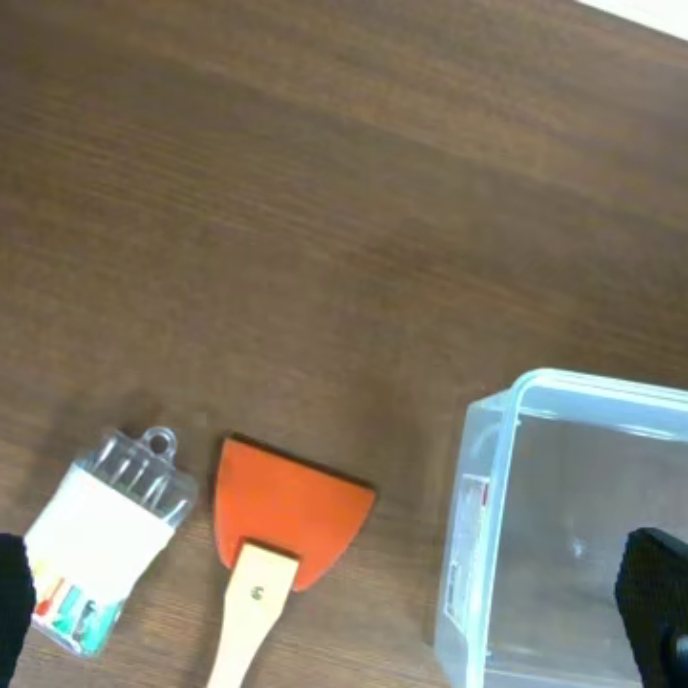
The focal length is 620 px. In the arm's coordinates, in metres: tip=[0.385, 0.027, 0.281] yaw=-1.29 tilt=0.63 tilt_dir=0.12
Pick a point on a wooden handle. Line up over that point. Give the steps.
Wooden handle: at (262, 576)
Where the gripper would land: (274, 479)
Offset right in the image: about -0.005 m
Offset up in the image: about -0.055 m
Image right, in the arm's axes = (cos(yaw), sin(yaw)) = (cos(-1.29), sin(-1.29)) = (0.277, -0.961)
Image up, in the arm's axes = (-sin(yaw), cos(yaw)) = (0.961, 0.277)
Move = offset right * image right + offset up * image up = -0.005 * (0.277, -0.961) + (-0.055) * (0.961, 0.277) = (-0.054, -0.010) m
Goal = tip + move = (0.385, 0.027) + (-0.054, -0.010) = (0.331, 0.017) m
Distance to move = sqrt((-0.054)^2 + (-0.010)^2) = 0.055 m
Lined up before moving (within 0.02 m)? 0.055 >= 0.02, so no
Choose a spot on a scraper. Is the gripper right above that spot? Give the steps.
Scraper: at (293, 509)
Where the gripper would land: (274, 479)
Offset right in the image: about 0.011 m
Offset up in the image: about -0.018 m
Image right, in the arm's axes = (cos(yaw), sin(yaw)) = (cos(-1.29), sin(-1.29)) = (0.277, -0.961)
Image up, in the arm's axes = (-sin(yaw), cos(yaw)) = (0.961, 0.277)
Move = offset right * image right + offset up * image up = 0.011 * (0.277, -0.961) + (-0.018) * (0.961, 0.277) = (-0.014, -0.016) m
Goal = tip + move = (0.385, 0.027) + (-0.014, -0.016) = (0.371, 0.011) m
Distance to move = sqrt((-0.014)^2 + (-0.016)^2) = 0.021 m
Lined up (within 0.02 m)? 0.021 >= 0.02, so no
